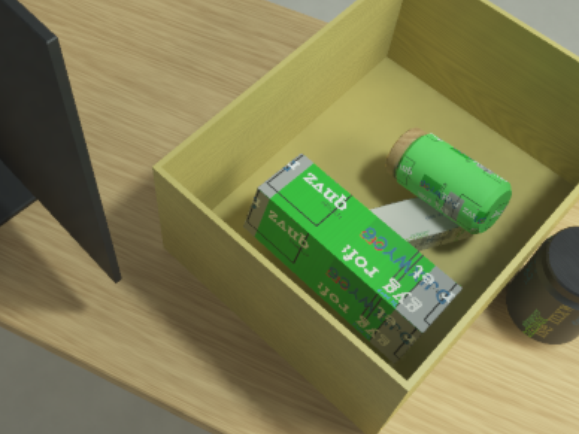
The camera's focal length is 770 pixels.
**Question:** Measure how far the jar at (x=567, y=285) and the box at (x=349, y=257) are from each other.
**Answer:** approx. 0.203 metres

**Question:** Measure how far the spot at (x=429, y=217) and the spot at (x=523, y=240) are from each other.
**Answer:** approx. 0.120 metres

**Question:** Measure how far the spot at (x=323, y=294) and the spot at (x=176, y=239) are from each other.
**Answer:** approx. 0.162 metres

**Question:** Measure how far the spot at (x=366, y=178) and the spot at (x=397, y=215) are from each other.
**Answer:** approx. 0.083 metres

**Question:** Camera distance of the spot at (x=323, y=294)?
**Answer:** approx. 0.792 metres

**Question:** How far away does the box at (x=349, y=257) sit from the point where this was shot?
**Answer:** approx. 0.744 metres

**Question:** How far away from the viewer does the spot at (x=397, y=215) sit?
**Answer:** approx. 0.855 metres

